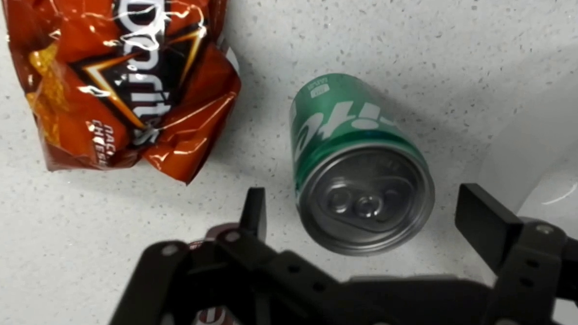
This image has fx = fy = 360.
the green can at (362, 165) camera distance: 5 in
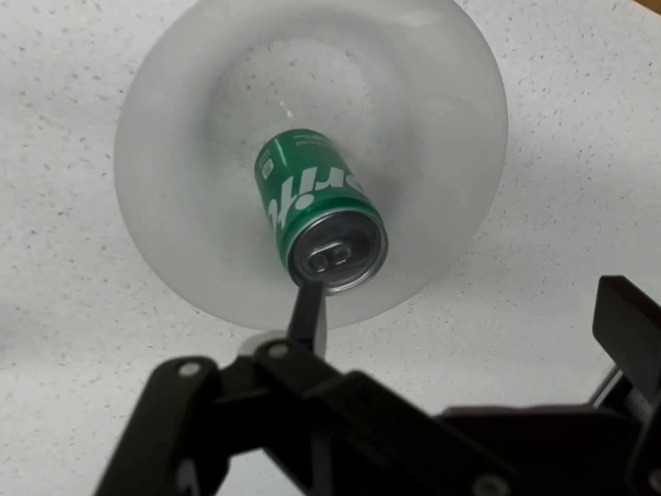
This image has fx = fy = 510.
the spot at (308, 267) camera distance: 10 in
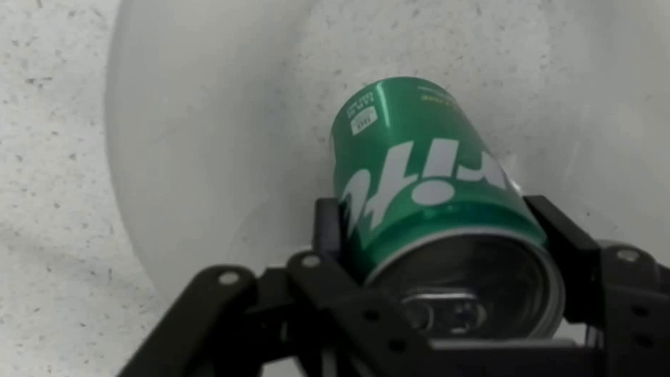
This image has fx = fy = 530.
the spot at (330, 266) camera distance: 5 in
